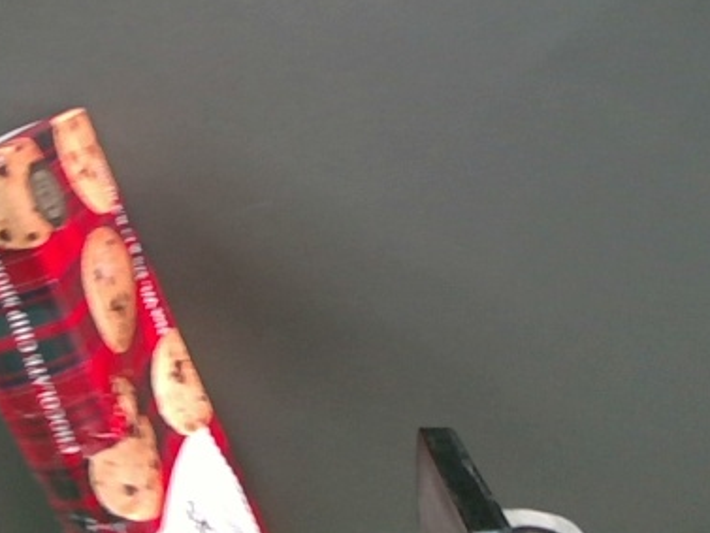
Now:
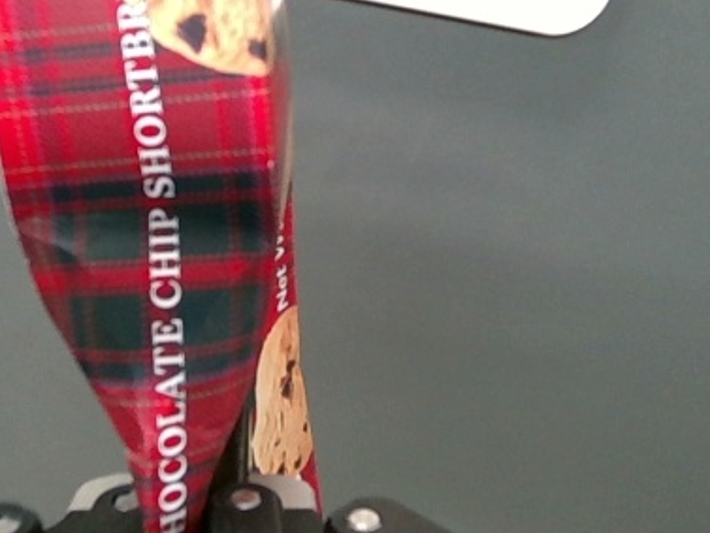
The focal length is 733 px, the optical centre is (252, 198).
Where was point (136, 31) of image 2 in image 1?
moved
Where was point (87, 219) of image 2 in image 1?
moved
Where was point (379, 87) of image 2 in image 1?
out of view
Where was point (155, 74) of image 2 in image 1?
moved
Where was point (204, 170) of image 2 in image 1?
moved
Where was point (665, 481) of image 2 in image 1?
out of view
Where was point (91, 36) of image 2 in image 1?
moved
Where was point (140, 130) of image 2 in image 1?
moved
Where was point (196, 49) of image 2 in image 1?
moved
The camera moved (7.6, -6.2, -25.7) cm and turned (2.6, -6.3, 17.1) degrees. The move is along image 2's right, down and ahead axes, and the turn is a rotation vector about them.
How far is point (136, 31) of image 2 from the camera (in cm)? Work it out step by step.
Same point in image 1: it moved, so can't triangulate
Estimated depth ~ 8.8 cm
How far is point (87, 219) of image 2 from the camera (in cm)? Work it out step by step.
Same point in image 1: it moved, so can't triangulate
Estimated depth ~ 9.6 cm
